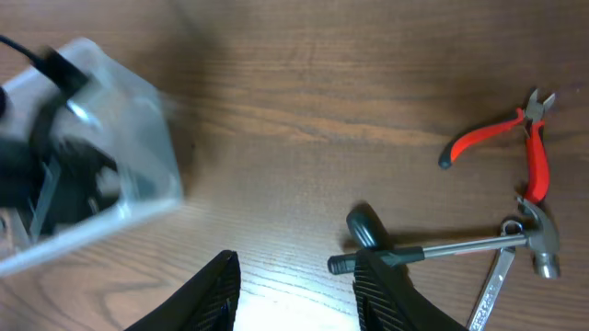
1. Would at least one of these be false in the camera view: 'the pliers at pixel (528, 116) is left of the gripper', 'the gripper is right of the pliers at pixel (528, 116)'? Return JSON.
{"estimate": "yes"}
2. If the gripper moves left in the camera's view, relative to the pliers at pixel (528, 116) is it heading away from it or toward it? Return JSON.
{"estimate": "away from it"}
